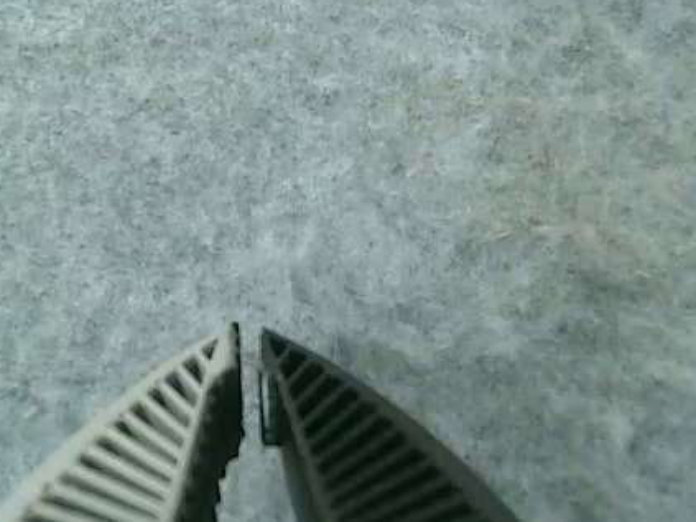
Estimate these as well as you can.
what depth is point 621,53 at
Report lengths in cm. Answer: Around 18.4 cm
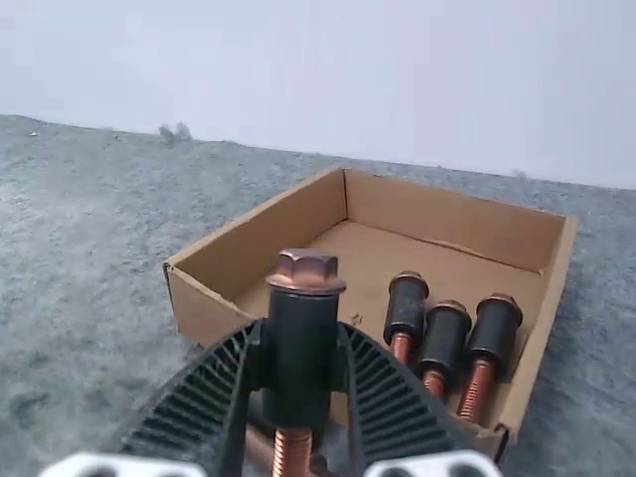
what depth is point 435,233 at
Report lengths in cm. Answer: Around 28.6 cm
